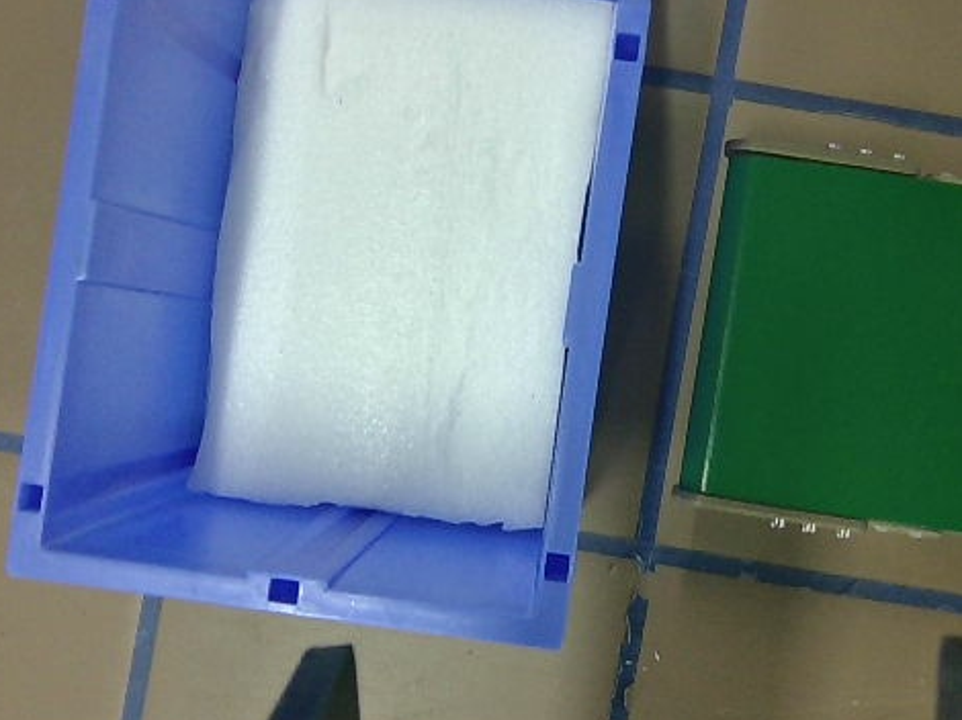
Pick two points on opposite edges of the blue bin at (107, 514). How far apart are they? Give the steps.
Real size ≈ 19.9 cm
Opposite edges: (63, 193), (613, 267)
Apparent size = √((613 − 63)² + (267 − 193)²) = 555 px
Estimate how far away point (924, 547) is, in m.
0.47
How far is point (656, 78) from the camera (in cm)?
47.7
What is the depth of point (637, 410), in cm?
47.5
